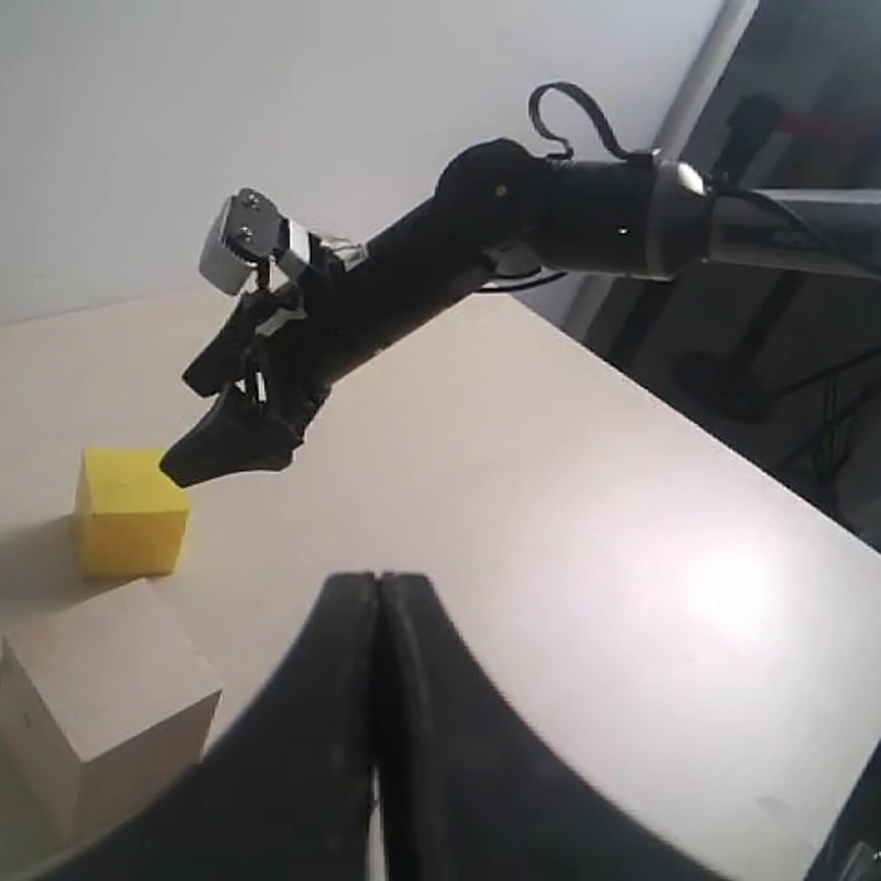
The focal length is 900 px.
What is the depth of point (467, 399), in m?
0.89
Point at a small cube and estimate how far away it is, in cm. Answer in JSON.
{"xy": [109, 696], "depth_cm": 43.0}
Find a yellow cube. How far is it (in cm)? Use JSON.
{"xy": [129, 509], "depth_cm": 56.0}
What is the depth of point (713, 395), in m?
2.57
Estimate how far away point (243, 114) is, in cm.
81.0
